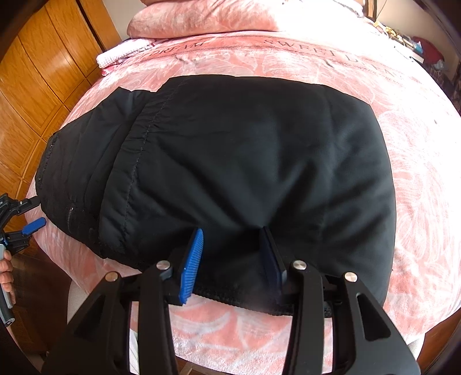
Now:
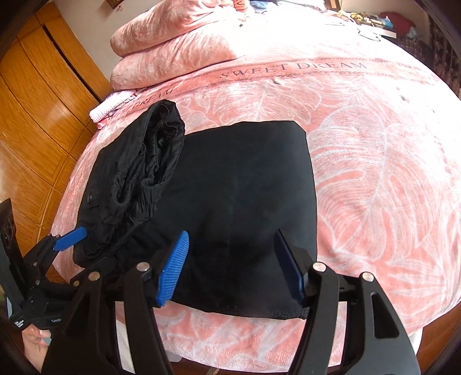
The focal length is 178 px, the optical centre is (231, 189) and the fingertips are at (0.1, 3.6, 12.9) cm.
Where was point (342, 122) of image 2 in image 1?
[394, 124]
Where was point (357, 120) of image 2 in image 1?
[405, 127]
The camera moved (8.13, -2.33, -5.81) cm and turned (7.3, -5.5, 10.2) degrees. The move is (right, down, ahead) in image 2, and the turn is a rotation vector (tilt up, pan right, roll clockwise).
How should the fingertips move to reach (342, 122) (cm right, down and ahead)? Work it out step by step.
In image 1: (394, 124)
Lens distortion: too large to triangulate
Depth ≈ 22.2 cm
Right of the camera ≈ 17.3 cm
Down from the camera ≈ -10.4 cm
From the fingertips = (right, down, depth) - fingertips = (17.3, -10.4, 22.2) - (0.1, 3.6, 12.9) = (17.2, -14.0, 9.3) cm
Would closing now pinch that exact spot? no
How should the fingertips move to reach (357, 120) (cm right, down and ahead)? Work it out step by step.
In image 1: (405, 127)
Lens distortion: too large to triangulate
Depth ≈ 21.4 cm
Right of the camera ≈ 20.1 cm
Down from the camera ≈ -11.0 cm
From the fingertips = (right, down, depth) - fingertips = (20.1, -11.0, 21.4) - (0.1, 3.6, 12.9) = (20.0, -14.6, 8.5) cm
Would closing now pinch that exact spot? no
